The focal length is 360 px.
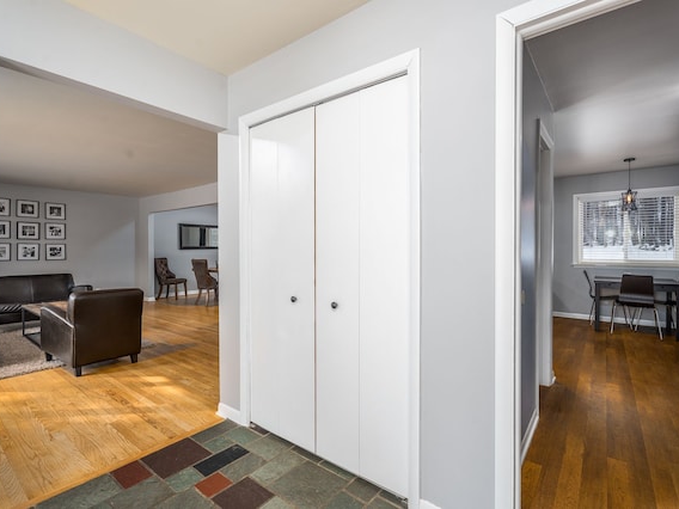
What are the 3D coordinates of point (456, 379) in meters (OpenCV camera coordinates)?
(0.50, 0.54, 1.55)

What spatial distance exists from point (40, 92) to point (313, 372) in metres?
3.10

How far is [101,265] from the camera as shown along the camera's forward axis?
7.81m

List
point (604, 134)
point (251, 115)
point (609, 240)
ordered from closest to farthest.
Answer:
point (251, 115) → point (604, 134) → point (609, 240)

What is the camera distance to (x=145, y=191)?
24.8 ft

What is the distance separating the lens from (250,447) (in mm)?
2176

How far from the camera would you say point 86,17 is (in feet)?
5.89

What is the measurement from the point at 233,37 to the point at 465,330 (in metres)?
2.01

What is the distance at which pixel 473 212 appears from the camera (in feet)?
4.92

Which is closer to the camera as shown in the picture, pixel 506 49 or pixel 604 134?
pixel 506 49

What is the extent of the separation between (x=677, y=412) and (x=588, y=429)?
874 mm

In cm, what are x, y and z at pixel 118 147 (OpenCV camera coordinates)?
(-274, -133, 435)

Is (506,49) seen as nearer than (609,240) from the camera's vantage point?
Yes

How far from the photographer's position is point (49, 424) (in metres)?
2.45

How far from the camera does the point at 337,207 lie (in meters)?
1.93

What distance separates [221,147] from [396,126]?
1.42m

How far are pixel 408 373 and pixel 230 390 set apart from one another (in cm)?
149

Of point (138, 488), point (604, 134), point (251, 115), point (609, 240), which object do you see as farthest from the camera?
point (609, 240)

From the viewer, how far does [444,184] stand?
157 centimetres

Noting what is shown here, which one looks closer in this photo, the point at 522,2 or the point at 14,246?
the point at 522,2

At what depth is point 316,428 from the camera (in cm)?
207

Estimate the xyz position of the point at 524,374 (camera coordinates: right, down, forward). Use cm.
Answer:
(112, 73, 220)

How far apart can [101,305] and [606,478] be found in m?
4.15
